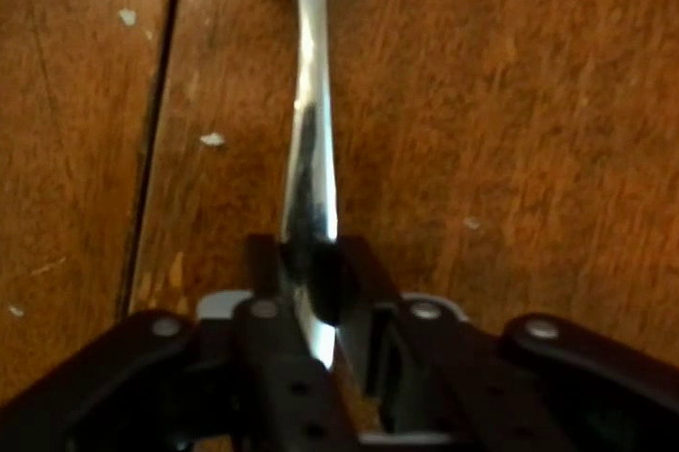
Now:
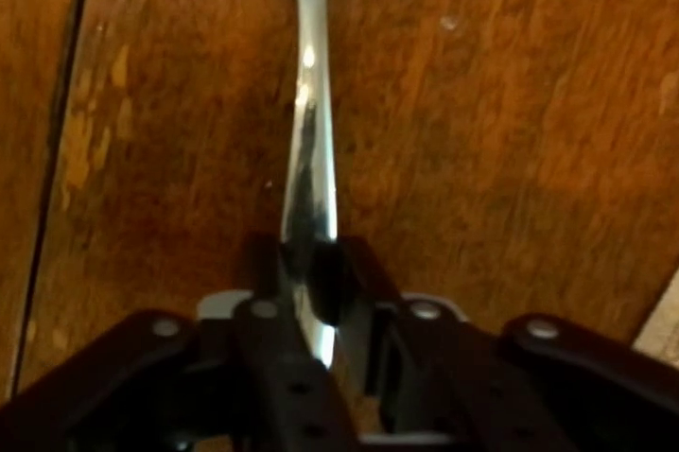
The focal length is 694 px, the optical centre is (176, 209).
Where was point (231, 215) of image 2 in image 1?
hidden
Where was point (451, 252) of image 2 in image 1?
hidden
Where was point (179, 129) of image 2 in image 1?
hidden
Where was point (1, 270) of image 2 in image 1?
out of view
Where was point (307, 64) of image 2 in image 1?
moved
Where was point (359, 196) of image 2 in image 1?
hidden
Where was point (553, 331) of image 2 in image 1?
on the gripper
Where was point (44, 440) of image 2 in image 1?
on the gripper
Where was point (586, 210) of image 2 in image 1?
hidden
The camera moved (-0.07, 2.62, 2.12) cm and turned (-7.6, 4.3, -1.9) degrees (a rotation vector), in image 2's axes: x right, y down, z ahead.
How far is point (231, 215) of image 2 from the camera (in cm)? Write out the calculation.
In image 1: hidden, so can't triangulate
Depth ≈ 17.9 cm
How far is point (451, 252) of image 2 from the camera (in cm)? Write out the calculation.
In image 1: hidden, so can't triangulate
Depth ≈ 18.0 cm
